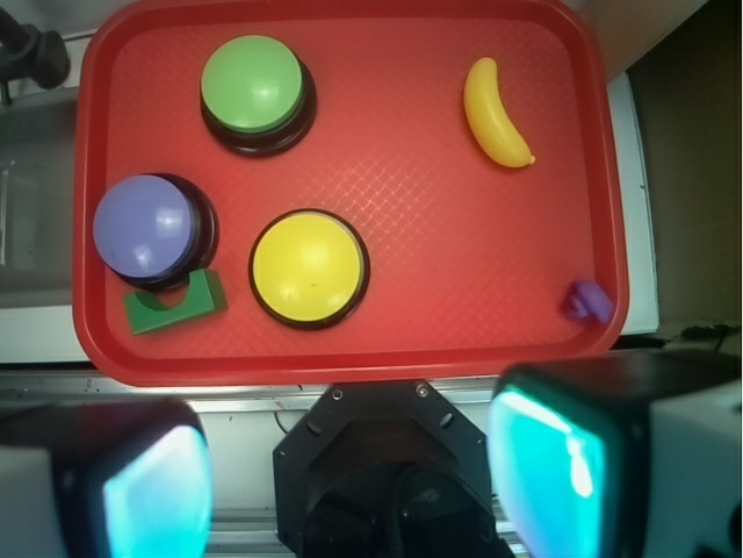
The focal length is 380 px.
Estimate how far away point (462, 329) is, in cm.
28.5
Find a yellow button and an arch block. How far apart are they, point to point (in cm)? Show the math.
Yellow button: pixel (305, 269), depth ~ 24.5 cm
Arch block: pixel (173, 305), depth ~ 27.5 cm
Difference across the image ~ 10.3 cm
Depth difference = 27.5 - 24.5 = 3.0 cm
Total distance = sqrt(difference across the image**2 + depth difference**2) = sqrt(10.3**2 + 3.0**2) = 10.7 cm
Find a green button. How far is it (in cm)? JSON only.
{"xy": [253, 85], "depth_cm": 25.2}
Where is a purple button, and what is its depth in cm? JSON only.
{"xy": [144, 228], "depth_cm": 24.7}
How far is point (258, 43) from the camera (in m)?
0.256
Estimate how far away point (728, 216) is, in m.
0.234
